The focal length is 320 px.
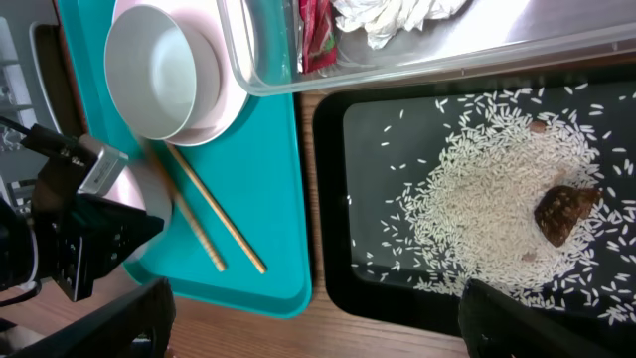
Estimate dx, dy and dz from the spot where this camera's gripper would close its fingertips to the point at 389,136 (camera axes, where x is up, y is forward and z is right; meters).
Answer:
(0.069, 0.171, 0.061)

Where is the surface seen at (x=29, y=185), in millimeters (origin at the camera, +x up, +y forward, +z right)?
(-9, 384, -344)

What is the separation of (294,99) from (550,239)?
0.225m

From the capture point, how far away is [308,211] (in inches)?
12.32

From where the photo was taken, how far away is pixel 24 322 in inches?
26.41

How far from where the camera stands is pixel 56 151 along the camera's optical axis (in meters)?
0.264

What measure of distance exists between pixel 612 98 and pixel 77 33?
1.740ft

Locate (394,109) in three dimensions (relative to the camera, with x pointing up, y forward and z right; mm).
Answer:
(54, 259, 63)

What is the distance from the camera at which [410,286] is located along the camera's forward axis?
28.8cm

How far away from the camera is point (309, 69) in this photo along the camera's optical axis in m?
0.243

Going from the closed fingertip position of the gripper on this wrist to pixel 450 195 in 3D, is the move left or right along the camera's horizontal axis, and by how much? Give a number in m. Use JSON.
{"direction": "right", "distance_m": 0.107}

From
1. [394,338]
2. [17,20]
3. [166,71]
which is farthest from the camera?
[17,20]

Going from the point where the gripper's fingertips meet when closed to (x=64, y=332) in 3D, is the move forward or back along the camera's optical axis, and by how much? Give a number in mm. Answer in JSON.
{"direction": "back", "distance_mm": 32}

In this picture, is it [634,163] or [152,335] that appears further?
[634,163]

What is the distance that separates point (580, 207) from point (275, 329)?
0.317 meters

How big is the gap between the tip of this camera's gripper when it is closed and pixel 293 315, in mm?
266

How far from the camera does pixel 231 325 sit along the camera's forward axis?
405 millimetres

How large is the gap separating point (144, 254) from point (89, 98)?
21.5 cm

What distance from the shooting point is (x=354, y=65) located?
10.30 inches

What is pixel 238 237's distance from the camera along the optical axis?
35.8 centimetres

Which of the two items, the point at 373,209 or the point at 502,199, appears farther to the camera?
the point at 373,209

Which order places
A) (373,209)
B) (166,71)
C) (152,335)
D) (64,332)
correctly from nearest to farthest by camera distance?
(64,332) → (152,335) → (373,209) → (166,71)

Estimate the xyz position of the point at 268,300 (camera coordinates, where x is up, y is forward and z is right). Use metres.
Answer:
(-0.139, 0.365, -0.053)

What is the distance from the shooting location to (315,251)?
322 mm

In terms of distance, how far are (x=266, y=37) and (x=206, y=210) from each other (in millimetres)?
207

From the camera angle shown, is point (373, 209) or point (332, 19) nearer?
point (332, 19)

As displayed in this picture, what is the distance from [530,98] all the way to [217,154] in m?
0.287
